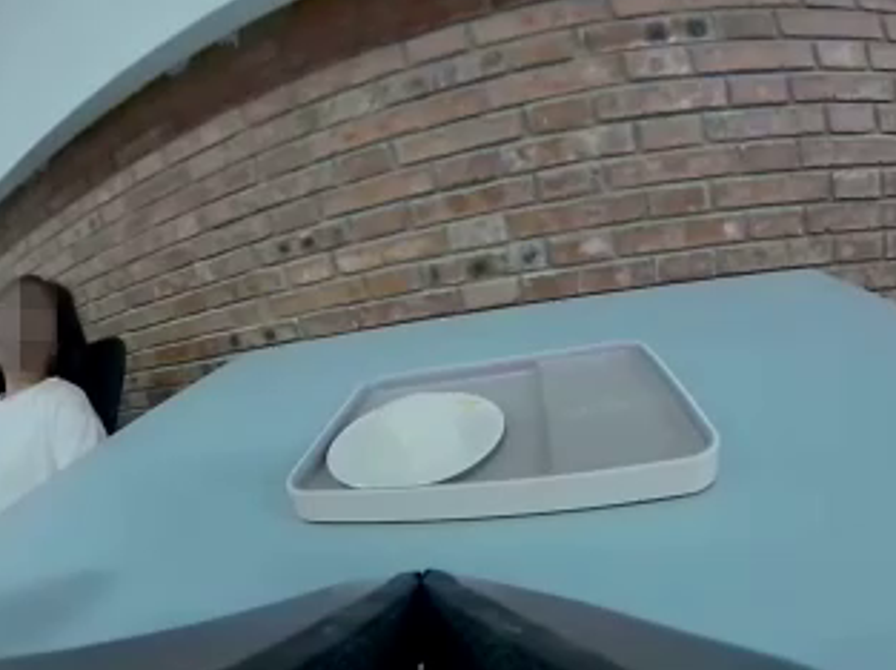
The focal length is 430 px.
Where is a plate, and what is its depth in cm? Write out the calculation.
Position in the image: (425, 439)
Opposite edges: (332, 443), (501, 435)
Span in the image = √((501 − 332)² + (443 − 435)²) = 169 px
Real span ≈ 15.5 cm
Distance = focal length × real span ÷ span in the image = 430 × 15.5 ÷ 169 = 39.4 cm
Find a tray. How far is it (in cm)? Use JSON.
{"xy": [605, 428], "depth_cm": 32.4}
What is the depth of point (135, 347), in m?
1.121
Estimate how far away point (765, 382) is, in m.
0.348
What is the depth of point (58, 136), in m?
0.830
